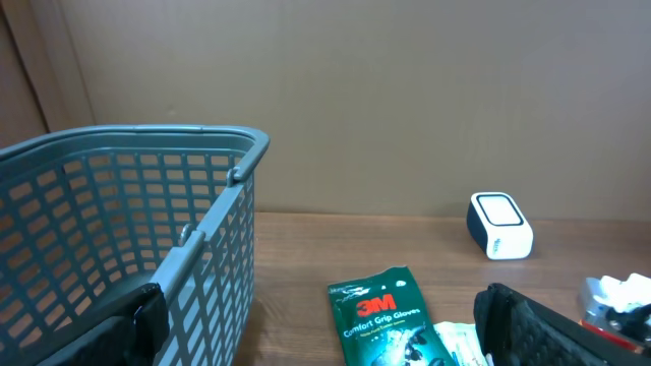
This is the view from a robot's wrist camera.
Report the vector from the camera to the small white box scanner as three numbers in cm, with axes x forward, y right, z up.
(61.6, 32.7, -8.7)
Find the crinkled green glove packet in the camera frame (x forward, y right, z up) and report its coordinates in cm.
(44.7, 7.9, -19.7)
